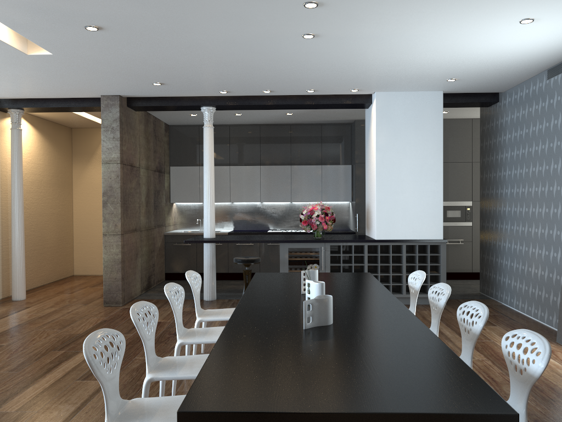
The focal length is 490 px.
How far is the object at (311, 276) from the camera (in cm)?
395.8
